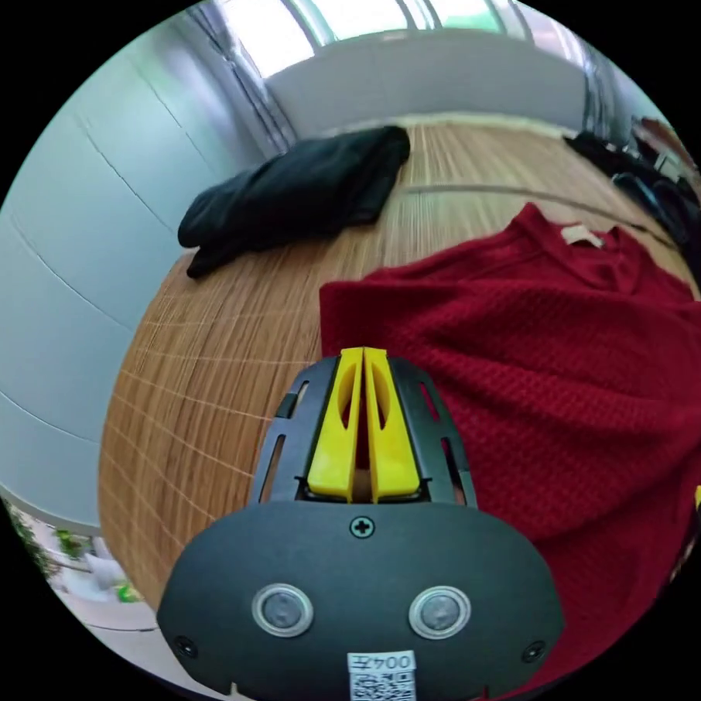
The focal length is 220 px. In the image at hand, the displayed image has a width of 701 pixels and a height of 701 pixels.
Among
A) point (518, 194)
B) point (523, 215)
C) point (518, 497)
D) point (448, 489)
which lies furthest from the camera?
point (518, 194)

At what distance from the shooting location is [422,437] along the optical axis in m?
0.073

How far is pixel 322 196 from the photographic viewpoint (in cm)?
23.6

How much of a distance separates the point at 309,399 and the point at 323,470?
0.106ft

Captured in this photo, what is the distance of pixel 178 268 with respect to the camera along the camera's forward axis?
436 millimetres

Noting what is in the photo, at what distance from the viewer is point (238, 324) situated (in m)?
0.254

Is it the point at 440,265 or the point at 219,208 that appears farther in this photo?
the point at 219,208

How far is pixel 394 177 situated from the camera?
0.288m

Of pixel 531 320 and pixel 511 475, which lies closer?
pixel 511 475

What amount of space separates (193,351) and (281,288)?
16.0cm

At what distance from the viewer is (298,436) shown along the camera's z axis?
0.075m

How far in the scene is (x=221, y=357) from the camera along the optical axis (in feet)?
0.784

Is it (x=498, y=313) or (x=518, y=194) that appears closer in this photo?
(x=498, y=313)

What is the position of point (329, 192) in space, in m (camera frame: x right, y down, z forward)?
(-0.029, -0.196, 0.231)

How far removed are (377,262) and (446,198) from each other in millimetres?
154

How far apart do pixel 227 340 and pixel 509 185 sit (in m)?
0.461

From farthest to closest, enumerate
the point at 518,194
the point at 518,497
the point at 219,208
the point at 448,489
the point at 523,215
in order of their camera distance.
the point at 219,208 > the point at 518,194 > the point at 523,215 > the point at 518,497 > the point at 448,489

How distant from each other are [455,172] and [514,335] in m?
0.338

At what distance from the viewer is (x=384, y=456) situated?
69mm

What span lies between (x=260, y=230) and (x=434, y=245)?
0.873 ft

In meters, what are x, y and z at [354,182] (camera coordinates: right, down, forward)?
(0.002, -0.232, 0.250)

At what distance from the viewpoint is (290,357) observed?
0.202 meters

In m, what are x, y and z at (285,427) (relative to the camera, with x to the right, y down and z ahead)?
(-0.025, 0.029, 0.079)
